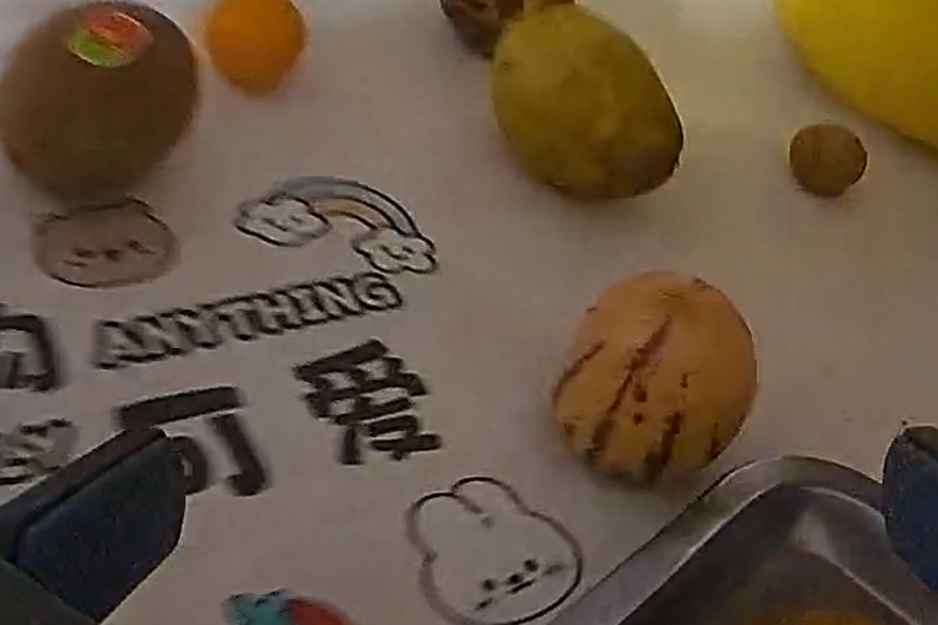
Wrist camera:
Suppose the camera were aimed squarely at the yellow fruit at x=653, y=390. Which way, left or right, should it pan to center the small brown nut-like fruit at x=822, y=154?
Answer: Right
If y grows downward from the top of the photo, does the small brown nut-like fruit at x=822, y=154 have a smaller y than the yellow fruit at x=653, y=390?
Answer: Yes
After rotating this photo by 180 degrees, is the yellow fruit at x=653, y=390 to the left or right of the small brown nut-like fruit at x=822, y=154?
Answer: Right
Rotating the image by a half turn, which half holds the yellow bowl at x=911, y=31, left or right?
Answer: Left
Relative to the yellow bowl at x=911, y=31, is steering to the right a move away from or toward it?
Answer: Toward
